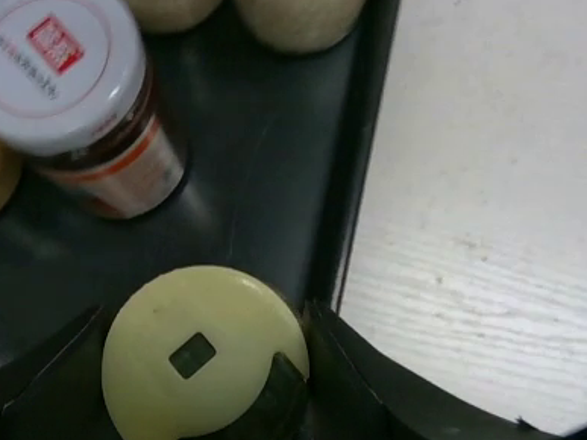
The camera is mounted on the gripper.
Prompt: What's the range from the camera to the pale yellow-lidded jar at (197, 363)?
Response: ~0.125 m

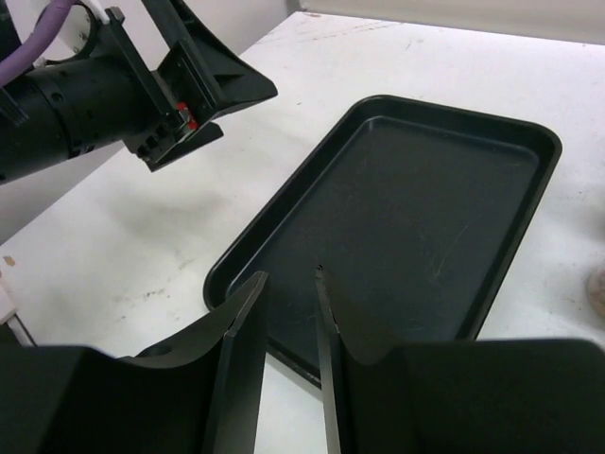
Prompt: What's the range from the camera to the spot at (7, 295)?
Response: ~0.450 m

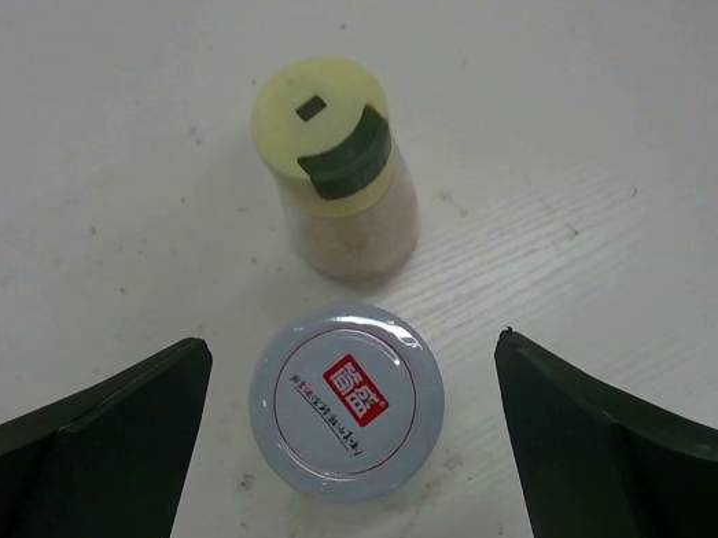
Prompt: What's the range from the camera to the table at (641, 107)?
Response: ~0.279 m

